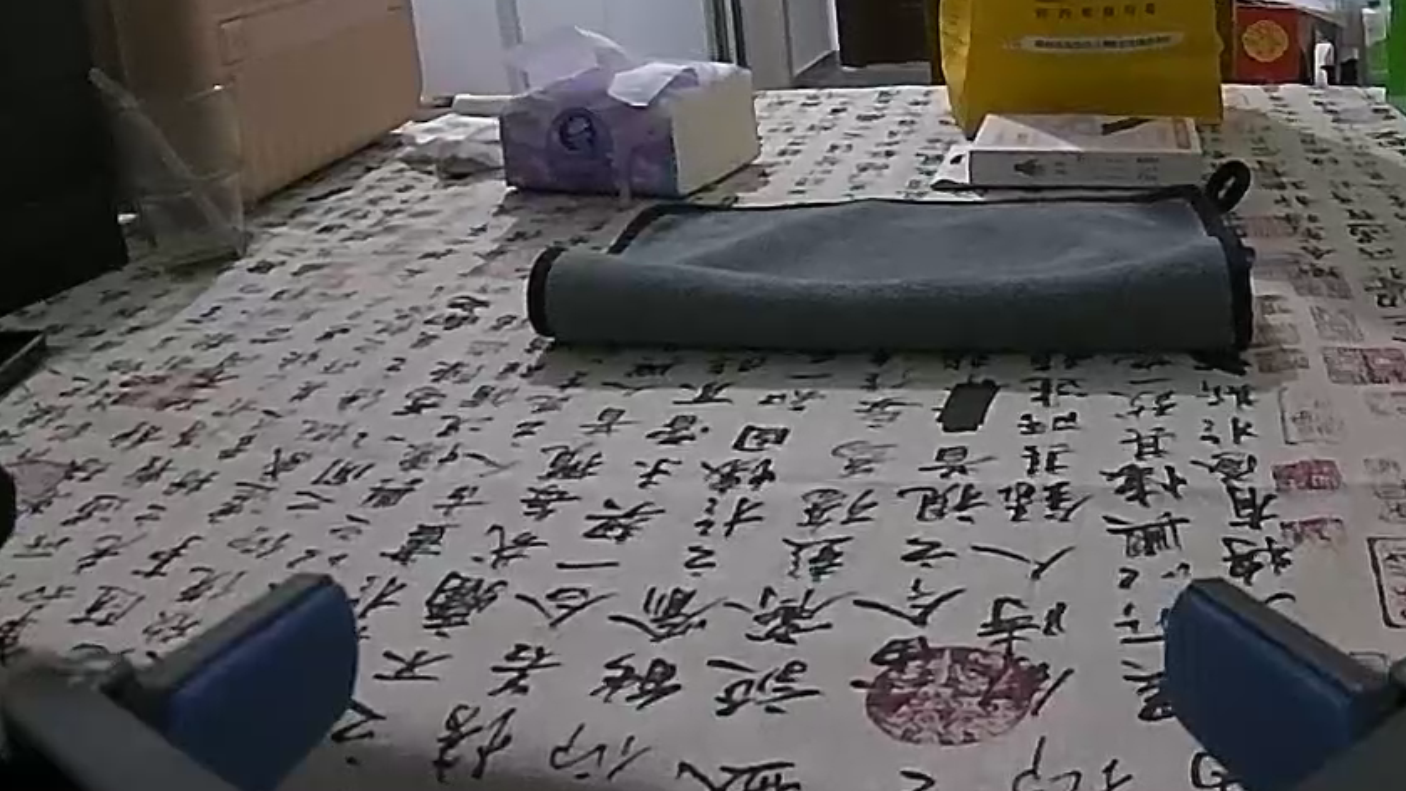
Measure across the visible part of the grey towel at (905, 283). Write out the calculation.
Physical span: about 29.1 cm
Edges: (529, 307), (1249, 263)
Span in pixels = sqrt((1249 - 529)^2 + (307 - 263)^2) = 721 px
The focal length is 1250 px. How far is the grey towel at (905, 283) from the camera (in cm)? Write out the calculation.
Depth = focal length * physical span / span in pixels = 1250 * 29.1 / 721 = 50.5 cm
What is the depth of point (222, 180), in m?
0.710
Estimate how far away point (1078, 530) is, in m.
0.354
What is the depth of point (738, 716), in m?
0.289
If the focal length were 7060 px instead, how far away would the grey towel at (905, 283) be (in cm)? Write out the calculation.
Depth = focal length * physical span / span in pixels = 7060 * 29.1 / 721 = 284.9 cm
